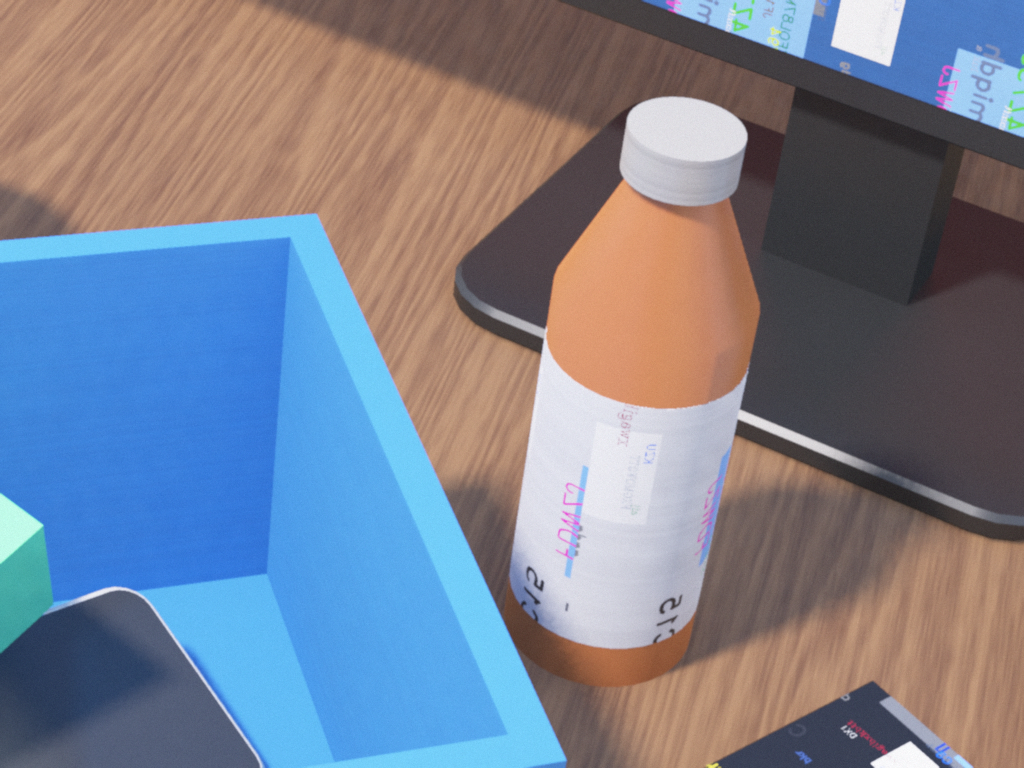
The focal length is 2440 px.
### How much deeper does the surface at (215, 47) sit in the image than the surface at (461, 618)? Roughly is fine.
416 mm

### The bottle at (636, 407) is less than 320 mm from camera, true? Write 1 for yes and 0 for no.
0

### What's the camera depth reading for the surface at (380, 83)? Roughly is fine.
931 mm

### How far is the surface at (641, 301) from me, looking through this camera? Roughly is fine.
611 mm

### Find out if the surface at (594, 432) is farther than 910 mm from the camera
Write 1 for yes and 0 for no.
0

### depth from camera for the surface at (301, 257)
Roughly is fine.
623 mm

### What's the camera depth reading for the surface at (378, 429)? Roughly is fine.
571 mm

